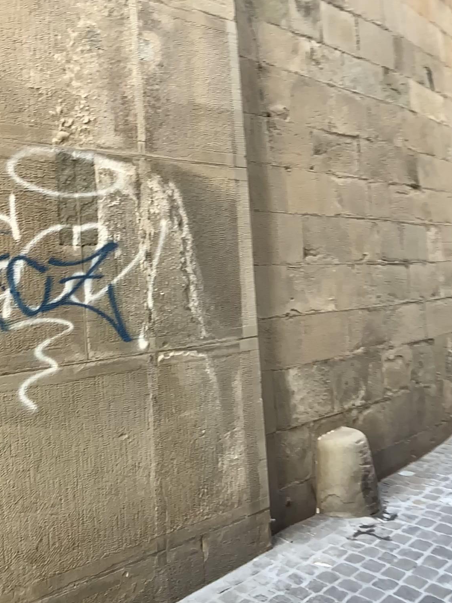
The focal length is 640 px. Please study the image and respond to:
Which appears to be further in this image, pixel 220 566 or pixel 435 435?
pixel 435 435

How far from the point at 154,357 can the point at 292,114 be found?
71.5 inches

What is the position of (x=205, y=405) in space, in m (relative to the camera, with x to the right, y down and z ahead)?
(-0.10, 0.51, 3.14)

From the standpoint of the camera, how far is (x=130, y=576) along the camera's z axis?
9.25 feet

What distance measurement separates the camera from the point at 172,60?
302 centimetres

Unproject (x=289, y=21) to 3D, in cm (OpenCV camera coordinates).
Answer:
(38, -169, 384)

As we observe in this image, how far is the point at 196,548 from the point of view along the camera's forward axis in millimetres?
3085

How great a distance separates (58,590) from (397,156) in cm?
372

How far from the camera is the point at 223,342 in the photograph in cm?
323

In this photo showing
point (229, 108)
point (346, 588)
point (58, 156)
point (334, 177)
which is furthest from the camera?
point (334, 177)

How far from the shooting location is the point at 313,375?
3936 millimetres

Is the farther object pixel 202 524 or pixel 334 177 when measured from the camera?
pixel 334 177

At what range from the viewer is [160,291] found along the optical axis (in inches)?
116

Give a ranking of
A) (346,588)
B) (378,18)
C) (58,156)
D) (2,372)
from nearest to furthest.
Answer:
(2,372) → (58,156) → (346,588) → (378,18)

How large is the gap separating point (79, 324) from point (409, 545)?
208 centimetres

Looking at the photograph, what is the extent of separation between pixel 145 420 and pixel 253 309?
2.97 ft

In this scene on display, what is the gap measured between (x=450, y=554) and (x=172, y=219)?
2174mm

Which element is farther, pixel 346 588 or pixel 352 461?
pixel 352 461

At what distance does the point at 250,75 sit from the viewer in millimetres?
3577

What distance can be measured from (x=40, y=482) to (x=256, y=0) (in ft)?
9.28

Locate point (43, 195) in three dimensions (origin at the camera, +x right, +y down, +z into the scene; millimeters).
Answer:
(-733, -426, 2537)

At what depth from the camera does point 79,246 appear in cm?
265

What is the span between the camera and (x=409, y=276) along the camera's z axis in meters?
4.84
